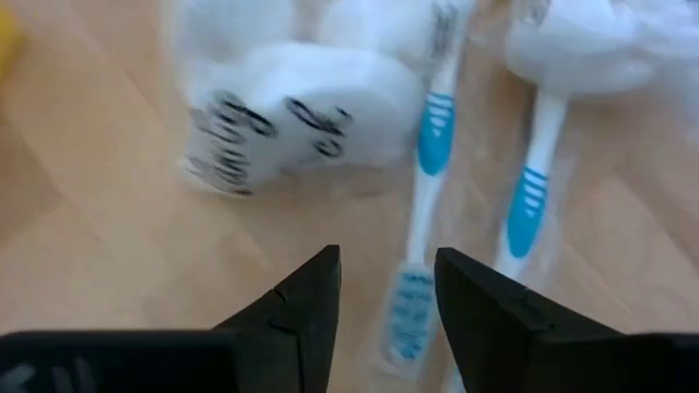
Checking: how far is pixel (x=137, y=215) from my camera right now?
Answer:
136 mm
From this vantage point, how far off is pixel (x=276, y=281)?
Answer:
133 mm
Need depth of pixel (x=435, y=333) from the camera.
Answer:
132 mm
